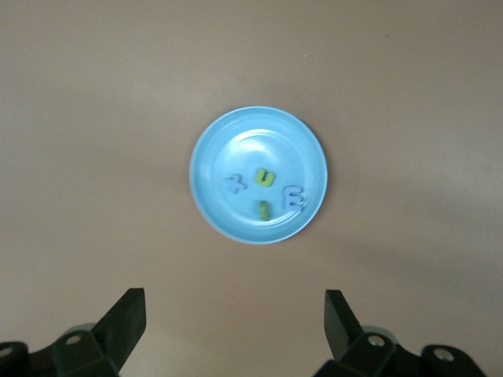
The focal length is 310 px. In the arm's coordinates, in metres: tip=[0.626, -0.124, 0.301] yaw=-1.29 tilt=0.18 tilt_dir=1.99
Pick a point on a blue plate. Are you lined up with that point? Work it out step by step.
Blue plate: pixel (259, 162)
Where the gripper would land: (283, 210)
Offset right in the image ≈ -0.034 m
Offset up in the image ≈ 0.072 m
Image right, in the arm's axes = (cos(yaw), sin(yaw)) = (cos(-1.29), sin(-1.29)) = (0.277, -0.961)
Image up, in the arm's axes = (-sin(yaw), cos(yaw)) = (0.961, 0.277)
Move = offset right * image right + offset up * image up = -0.034 * (0.277, -0.961) + 0.072 * (0.961, 0.277) = (0.060, 0.053) m
Target = tip + move = (0.626, -0.124) + (0.060, 0.053) = (0.686, -0.071) m
Distance to move = sqrt(0.060^2 + 0.053^2) = 0.080 m
Lined up (within 0.02 m)? 0.080 >= 0.02, so no
